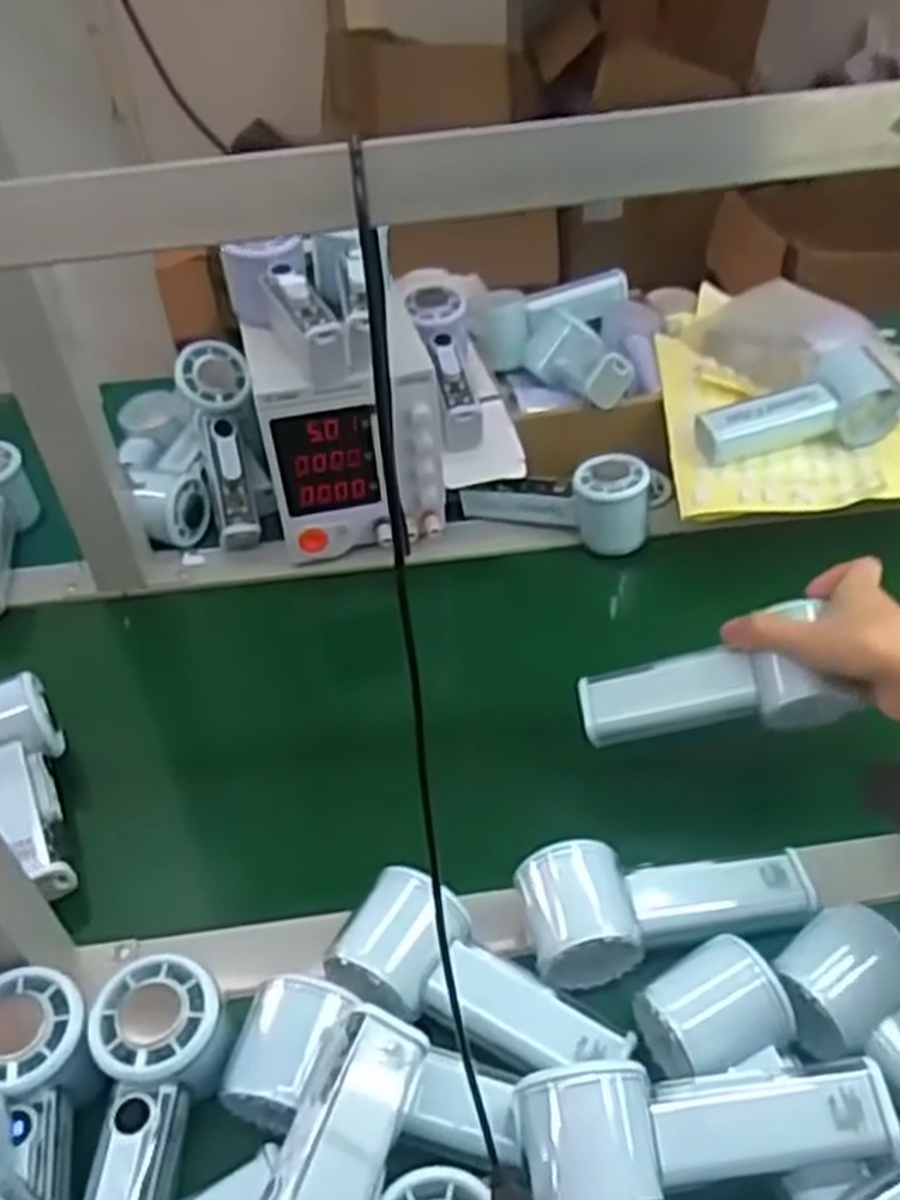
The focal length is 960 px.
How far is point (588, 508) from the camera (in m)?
0.721
